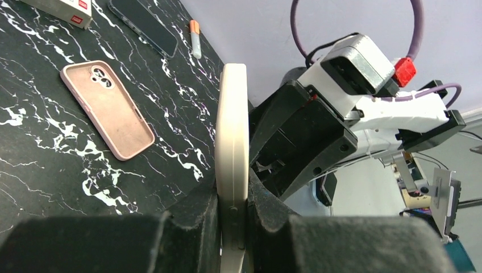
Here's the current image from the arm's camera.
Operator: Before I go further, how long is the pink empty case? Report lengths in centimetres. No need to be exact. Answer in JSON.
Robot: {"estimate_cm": 15}
